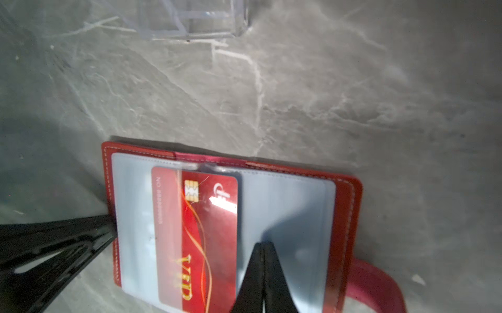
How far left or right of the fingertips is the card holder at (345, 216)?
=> That's 4 cm to the right.
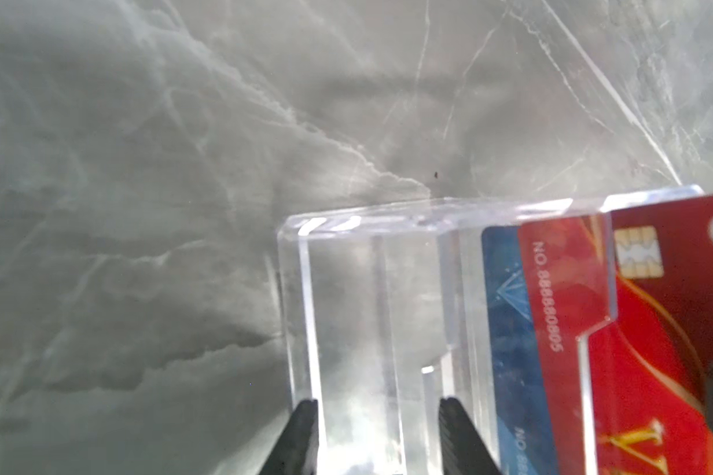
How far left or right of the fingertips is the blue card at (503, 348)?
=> That's 4 cm to the right.
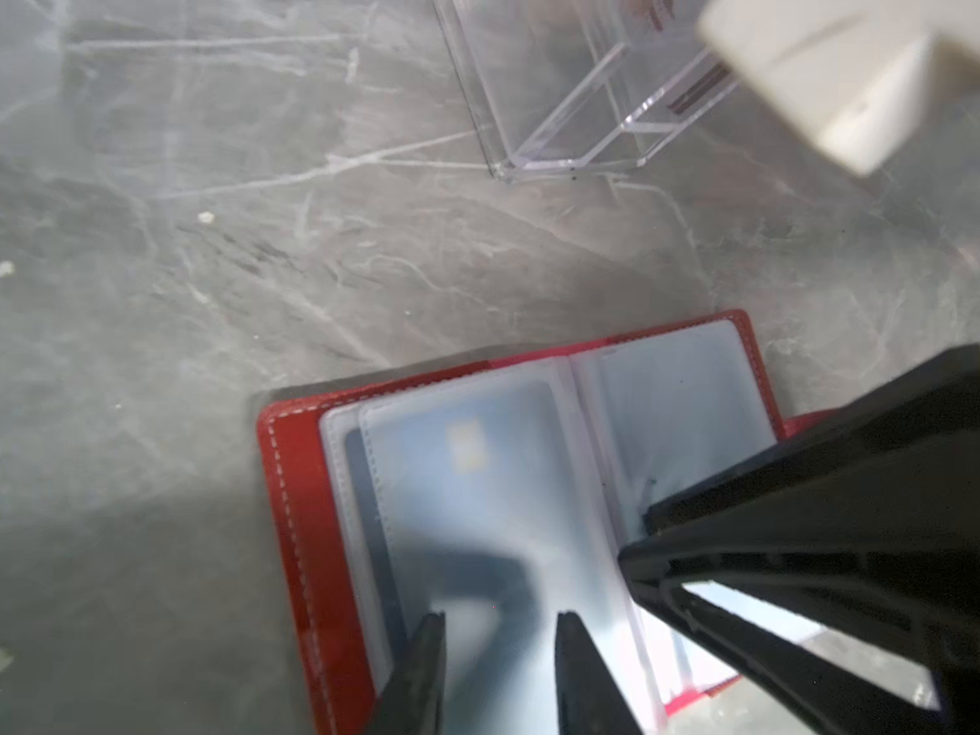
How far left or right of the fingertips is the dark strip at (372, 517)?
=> That's 3 cm to the left.
